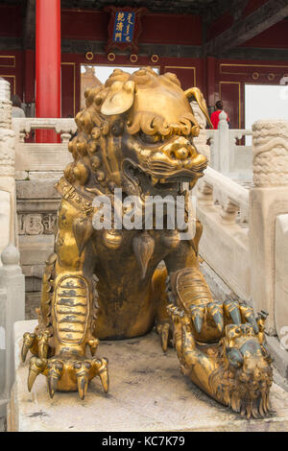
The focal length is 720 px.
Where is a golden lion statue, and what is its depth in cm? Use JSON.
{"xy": [132, 257], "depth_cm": 309.9}
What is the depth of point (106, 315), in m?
3.32
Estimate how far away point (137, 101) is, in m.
2.83
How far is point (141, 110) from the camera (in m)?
2.81
